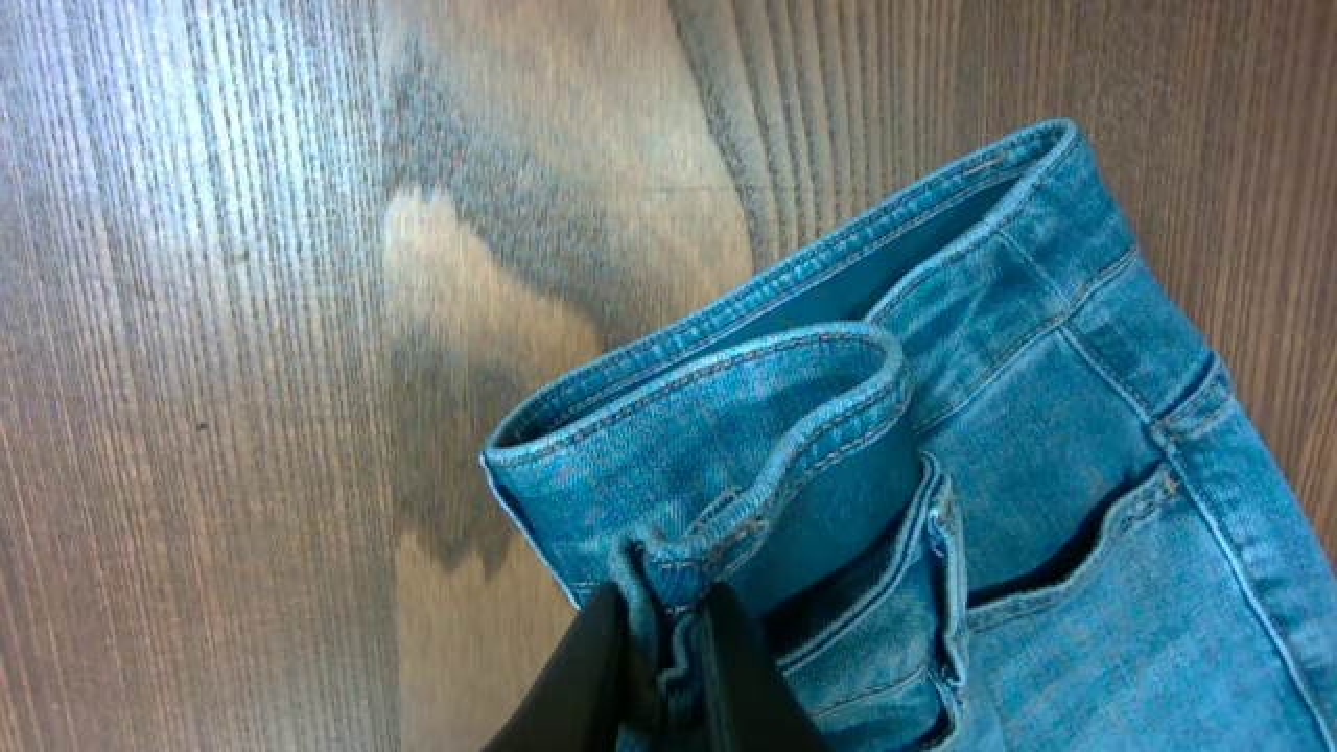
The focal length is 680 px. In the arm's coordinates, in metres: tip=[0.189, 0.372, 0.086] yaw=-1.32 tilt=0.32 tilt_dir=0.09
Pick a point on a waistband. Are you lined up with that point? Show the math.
Waistband: pixel (629, 395)
Where the gripper would land: (648, 448)
Error right in the picture ~ -0.005 m
Error up in the picture ~ 0.016 m
Picture right, in the arm's axes = (cos(yaw), sin(yaw)) = (cos(-1.32), sin(-1.32)) = (0.248, -0.969)
Picture up, in the arm's axes = (-sin(yaw), cos(yaw)) = (0.969, 0.248)
Move = error right * picture right + error up * picture up = -0.005 * (0.248, -0.969) + 0.016 * (0.969, 0.248) = (0.014, 0.009) m
Goal = tip + move = (0.189, 0.372) + (0.014, 0.009) = (0.203, 0.381) m
Length of the move = sqrt(0.014**2 + 0.009**2) = 0.017 m
Lined up (within 0.02 m)? 0.017 < 0.02, so yes
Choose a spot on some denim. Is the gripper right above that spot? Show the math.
Denim: pixel (930, 441)
Where the gripper would land: (648, 448)
Error right in the picture ~ 0.081 m
Error up in the picture ~ 0.003 m
Picture right, in the arm's axes = (cos(yaw), sin(yaw)) = (cos(-1.32), sin(-1.32)) = (0.248, -0.969)
Picture up, in the arm's axes = (-sin(yaw), cos(yaw)) = (0.969, 0.248)
Move = error right * picture right + error up * picture up = 0.081 * (0.248, -0.969) + 0.003 * (0.969, 0.248) = (0.023, -0.078) m
Goal = tip + move = (0.189, 0.372) + (0.023, -0.078) = (0.212, 0.294) m
Length of the move = sqrt(0.023**2 + (-0.078)**2) = 0.081 m
Lined up (within 0.02 m)? 0.081 >= 0.02, so no
